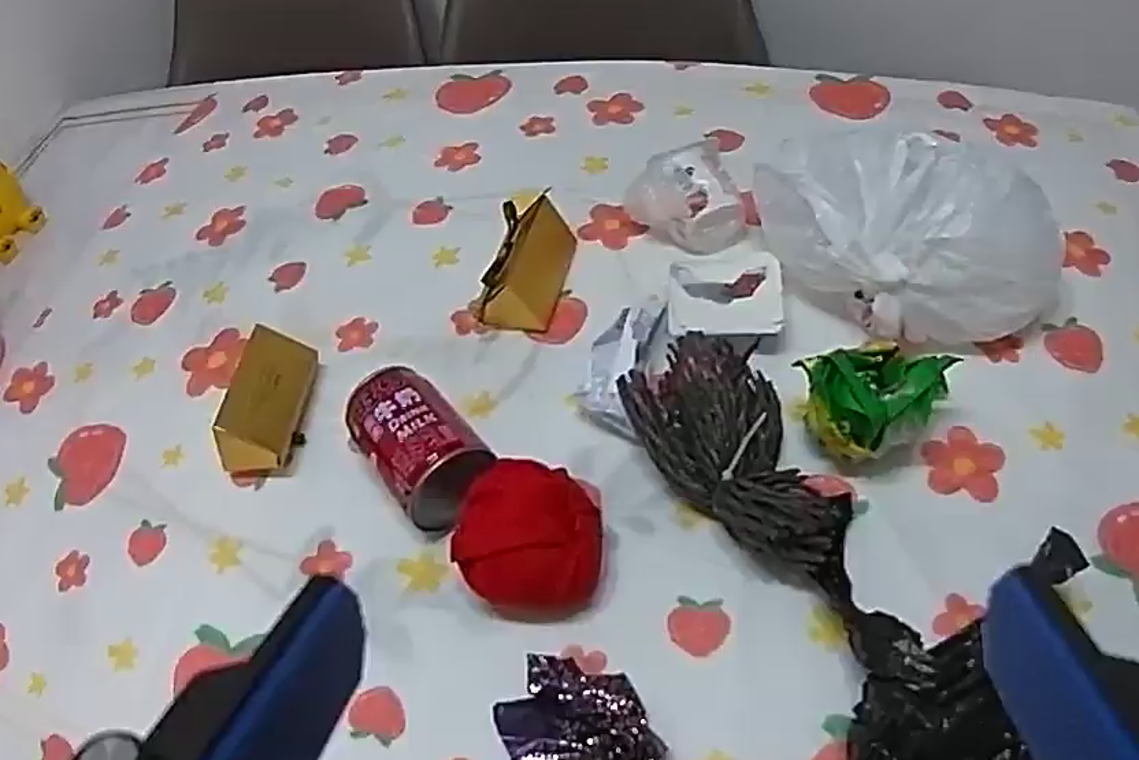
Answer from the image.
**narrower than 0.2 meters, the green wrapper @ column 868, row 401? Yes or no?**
Yes

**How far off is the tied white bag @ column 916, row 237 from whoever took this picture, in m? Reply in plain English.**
The camera is separated from the tied white bag @ column 916, row 237 by 0.492 meters.

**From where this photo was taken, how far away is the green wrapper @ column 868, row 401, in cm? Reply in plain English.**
The green wrapper @ column 868, row 401 has a depth from the camera of 44.5 centimeters.

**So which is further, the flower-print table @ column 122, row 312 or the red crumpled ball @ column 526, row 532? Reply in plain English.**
Between the flower-print table @ column 122, row 312 and the red crumpled ball @ column 526, row 532, the object deeper in the scene is the flower-print table.

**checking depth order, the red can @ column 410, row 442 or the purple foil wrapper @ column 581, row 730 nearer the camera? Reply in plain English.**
In this photo, of the red can @ column 410, row 442 and the purple foil wrapper @ column 581, row 730, the one closer to the camera is the purple foil wrapper.

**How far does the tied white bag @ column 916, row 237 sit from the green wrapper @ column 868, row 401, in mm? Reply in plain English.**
Between the green wrapper @ column 868, row 401 and the tied white bag @ column 916, row 237, the distance is 115 millimeters.

